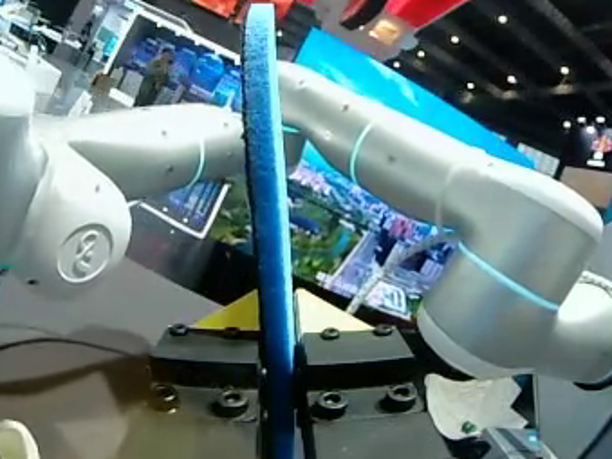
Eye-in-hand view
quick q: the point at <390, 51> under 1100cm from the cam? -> Yes.
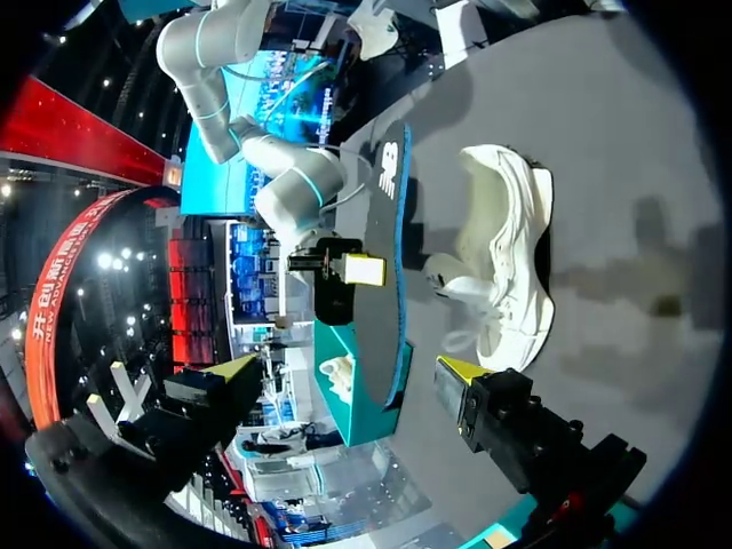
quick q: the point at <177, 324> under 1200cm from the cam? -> Yes.
